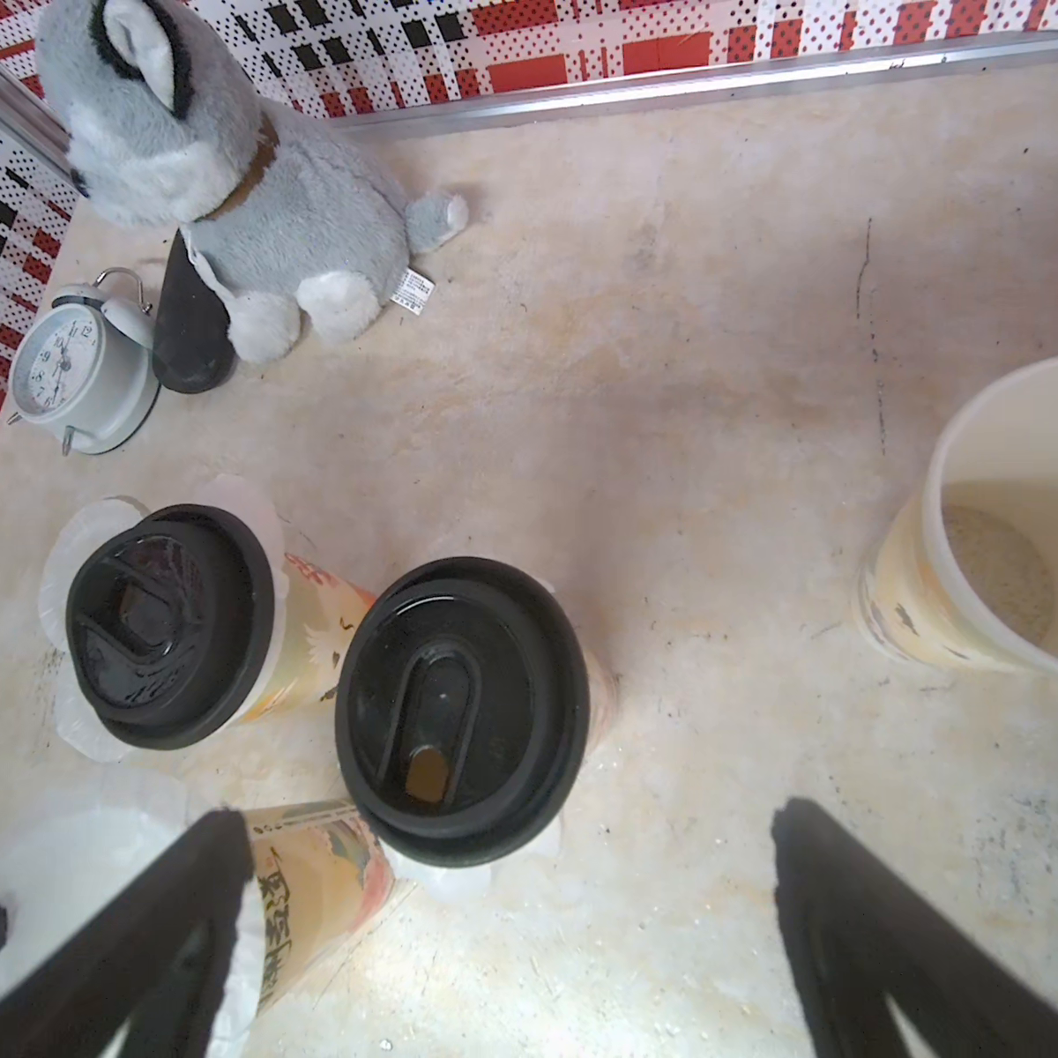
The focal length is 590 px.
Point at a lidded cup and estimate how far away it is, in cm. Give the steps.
Location: (463, 711)
Endpoints: (348, 787), (579, 636)
Apparent size = √((579 - 348)² + (787 - 636)²) = 276 px
True size ≈ 8.2 cm
Distance from the camera = focal length × true size / apparent size = 590 × 8.2 / 276 = 17.5 cm
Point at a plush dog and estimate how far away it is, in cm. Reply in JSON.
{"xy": [218, 155], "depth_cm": 33.9}
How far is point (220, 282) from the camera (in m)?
0.411
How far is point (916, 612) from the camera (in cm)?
21.3
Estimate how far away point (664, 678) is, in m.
0.341
